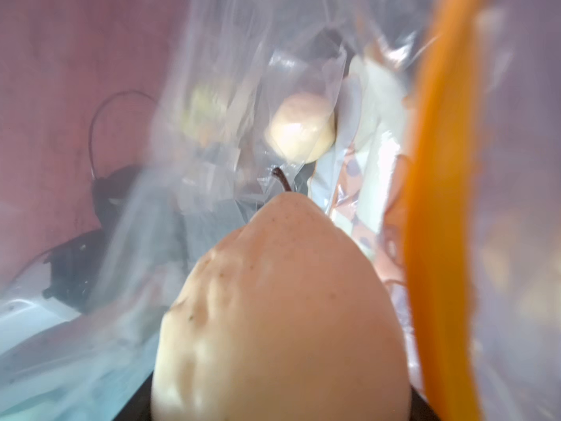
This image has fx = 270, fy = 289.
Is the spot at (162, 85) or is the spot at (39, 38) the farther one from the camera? The spot at (162, 85)
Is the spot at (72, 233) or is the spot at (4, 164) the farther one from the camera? The spot at (72, 233)
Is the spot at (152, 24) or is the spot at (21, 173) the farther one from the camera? The spot at (152, 24)
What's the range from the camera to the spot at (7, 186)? ~54.2 centimeters
